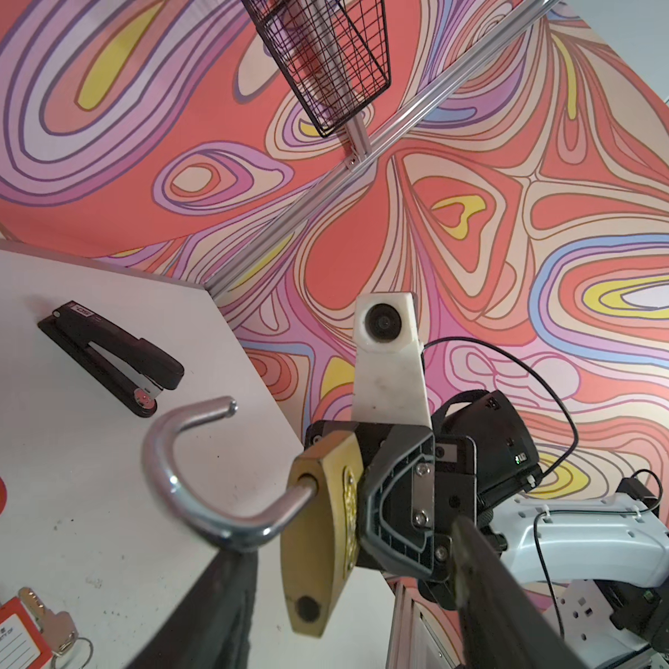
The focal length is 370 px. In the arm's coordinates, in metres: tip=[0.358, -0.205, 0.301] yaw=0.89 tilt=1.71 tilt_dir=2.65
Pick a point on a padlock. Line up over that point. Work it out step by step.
Padlock: at (324, 522)
Spot straight below the gripper: left of the image
Offset right in the image: about -0.001 m
Offset up in the image: about 0.015 m
Image right, in the arm's axes = (cos(yaw), sin(yaw)) = (cos(0.89), sin(0.89)) = (0.629, 0.777)
Image up, in the arm's axes = (-sin(yaw), cos(yaw)) = (-0.777, 0.629)
Move = offset right * image right + offset up * image up = -0.001 * (0.629, 0.777) + 0.015 * (-0.777, 0.629) = (-0.012, 0.009) m
New position = tip + move = (0.358, -0.205) + (-0.012, 0.009) = (0.346, -0.196) m
Distance to move = sqrt((-0.012)^2 + 0.009^2) = 0.015 m
Lined up already (within 0.02 m)? 0.015 < 0.02, so yes
